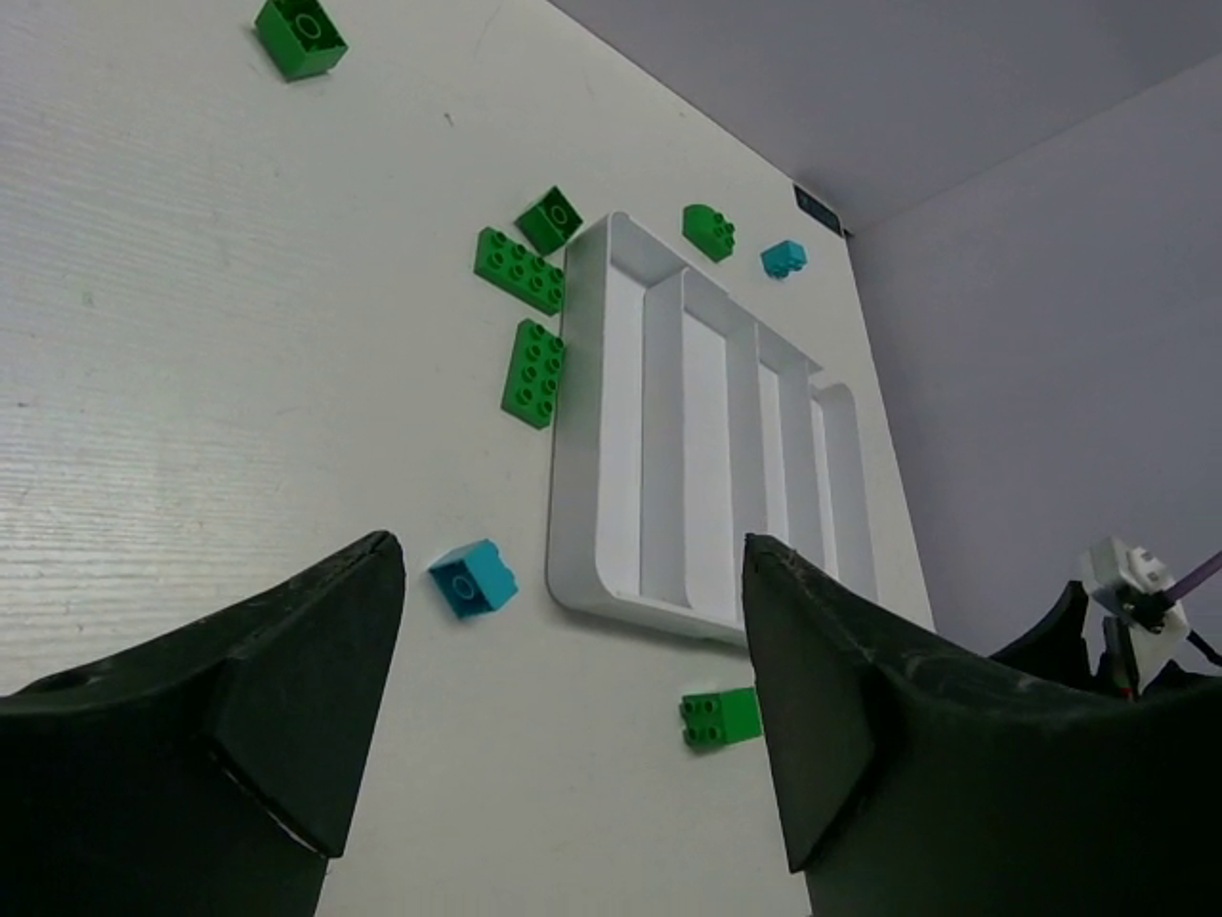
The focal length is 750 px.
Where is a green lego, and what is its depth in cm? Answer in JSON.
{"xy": [531, 383], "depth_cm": 45.6}
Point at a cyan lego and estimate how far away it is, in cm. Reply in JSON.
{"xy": [472, 577], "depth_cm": 36.1}
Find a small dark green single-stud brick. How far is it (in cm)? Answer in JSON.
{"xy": [548, 224], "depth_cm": 48.8}
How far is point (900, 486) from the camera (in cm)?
83.0
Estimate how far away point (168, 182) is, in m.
0.337
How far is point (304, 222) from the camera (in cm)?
38.2
